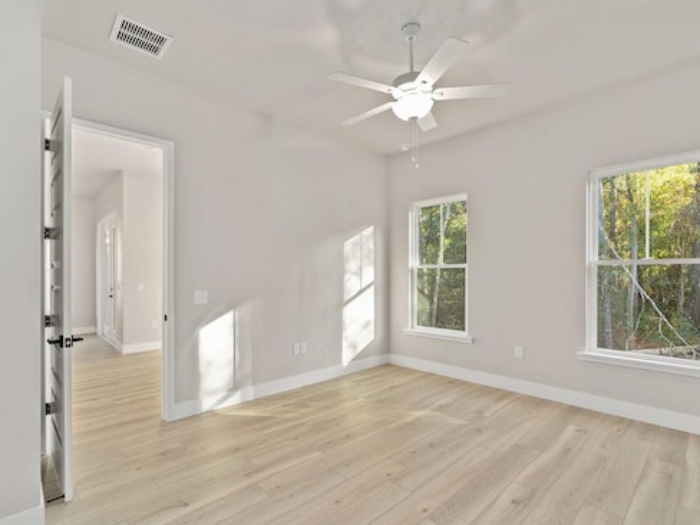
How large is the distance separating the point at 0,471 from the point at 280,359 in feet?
8.28

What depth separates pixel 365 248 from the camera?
512cm

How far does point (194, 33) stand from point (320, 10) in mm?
910

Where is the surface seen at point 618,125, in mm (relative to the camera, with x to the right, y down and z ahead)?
(2378, -1202, 3457)

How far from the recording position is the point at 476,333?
441cm

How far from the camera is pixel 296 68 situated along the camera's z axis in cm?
315

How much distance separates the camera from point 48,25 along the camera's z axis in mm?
2595

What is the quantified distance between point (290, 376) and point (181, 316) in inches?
54.4

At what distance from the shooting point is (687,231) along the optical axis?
3.13 metres

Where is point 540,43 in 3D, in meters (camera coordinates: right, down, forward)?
(1.35, -1.55, 2.81)

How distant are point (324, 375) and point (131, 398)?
2025 mm

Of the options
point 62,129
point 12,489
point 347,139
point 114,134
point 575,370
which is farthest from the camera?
point 347,139

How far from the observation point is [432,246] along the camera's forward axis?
5.02 metres

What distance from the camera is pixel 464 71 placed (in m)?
3.15

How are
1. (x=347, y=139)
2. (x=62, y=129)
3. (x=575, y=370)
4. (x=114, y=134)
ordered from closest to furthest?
(x=62, y=129), (x=114, y=134), (x=575, y=370), (x=347, y=139)

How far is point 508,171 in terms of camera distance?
165 inches

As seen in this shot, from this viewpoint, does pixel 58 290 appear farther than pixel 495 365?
No

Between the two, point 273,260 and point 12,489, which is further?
point 273,260

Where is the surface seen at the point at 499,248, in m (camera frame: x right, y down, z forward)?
(1.65, -0.14, 4.25)

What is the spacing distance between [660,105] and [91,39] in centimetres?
438

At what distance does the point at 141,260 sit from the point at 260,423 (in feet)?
15.2

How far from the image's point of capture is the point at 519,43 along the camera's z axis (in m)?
2.81

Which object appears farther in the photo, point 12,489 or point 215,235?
point 215,235
